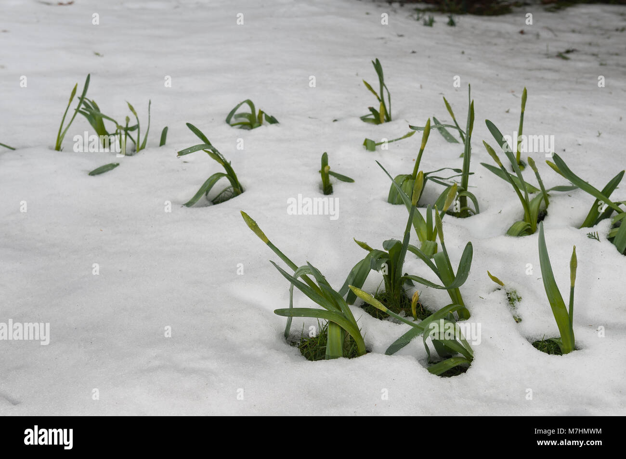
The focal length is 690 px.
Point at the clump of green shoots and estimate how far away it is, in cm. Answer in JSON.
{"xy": [397, 262], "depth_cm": 81.4}
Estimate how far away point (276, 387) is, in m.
0.706
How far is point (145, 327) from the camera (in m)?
0.781
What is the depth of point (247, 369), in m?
0.727
